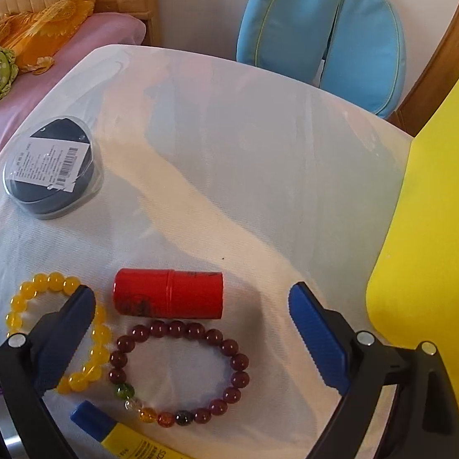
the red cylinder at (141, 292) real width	2.4cm.
